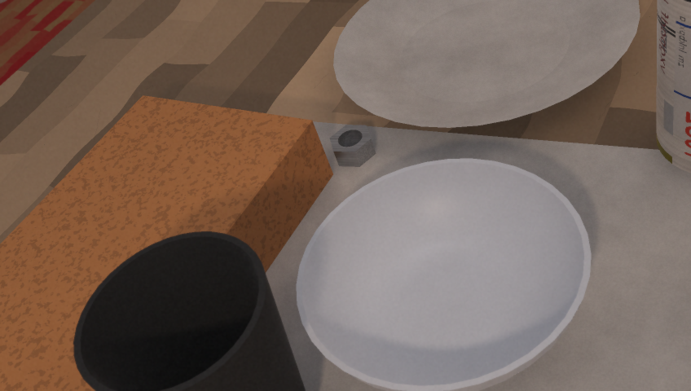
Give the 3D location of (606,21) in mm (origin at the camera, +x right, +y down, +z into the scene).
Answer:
(175, -116, 514)

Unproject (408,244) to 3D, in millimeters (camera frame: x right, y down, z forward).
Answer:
(35, 27, 427)

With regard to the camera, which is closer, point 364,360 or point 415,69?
point 364,360

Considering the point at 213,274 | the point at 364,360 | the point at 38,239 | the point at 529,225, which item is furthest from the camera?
the point at 38,239

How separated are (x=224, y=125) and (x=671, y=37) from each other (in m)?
0.26

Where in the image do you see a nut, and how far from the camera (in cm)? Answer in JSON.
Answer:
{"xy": [352, 146], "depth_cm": 49.4}

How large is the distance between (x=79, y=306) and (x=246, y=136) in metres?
0.14

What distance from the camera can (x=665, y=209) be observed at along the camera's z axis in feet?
1.34

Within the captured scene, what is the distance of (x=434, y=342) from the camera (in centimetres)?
38.4

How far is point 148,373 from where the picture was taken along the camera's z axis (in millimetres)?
349

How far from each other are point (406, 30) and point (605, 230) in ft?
0.81

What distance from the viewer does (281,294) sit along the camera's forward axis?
440 mm

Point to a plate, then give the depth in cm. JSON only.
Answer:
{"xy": [477, 56], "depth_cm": 54.2}

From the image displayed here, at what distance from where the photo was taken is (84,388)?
36.6 centimetres

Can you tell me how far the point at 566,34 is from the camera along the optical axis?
0.53 metres

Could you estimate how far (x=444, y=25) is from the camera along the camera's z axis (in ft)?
1.91

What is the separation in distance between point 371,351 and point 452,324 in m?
0.04

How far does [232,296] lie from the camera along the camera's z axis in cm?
35.5

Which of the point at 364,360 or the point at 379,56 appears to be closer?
the point at 364,360
